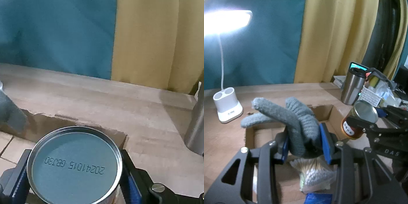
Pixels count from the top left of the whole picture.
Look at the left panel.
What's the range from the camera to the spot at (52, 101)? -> Approximately 39.8 cm
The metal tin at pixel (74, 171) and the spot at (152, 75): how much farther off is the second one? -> Approximately 37.7 cm
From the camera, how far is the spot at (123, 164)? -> Approximately 9.7 cm
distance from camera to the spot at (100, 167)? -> Approximately 9.0 cm
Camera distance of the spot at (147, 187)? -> Approximately 7.8 cm
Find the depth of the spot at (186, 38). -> Approximately 38.4 cm
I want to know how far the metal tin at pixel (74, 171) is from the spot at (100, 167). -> Approximately 1.4 cm
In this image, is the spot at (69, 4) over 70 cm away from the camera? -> No
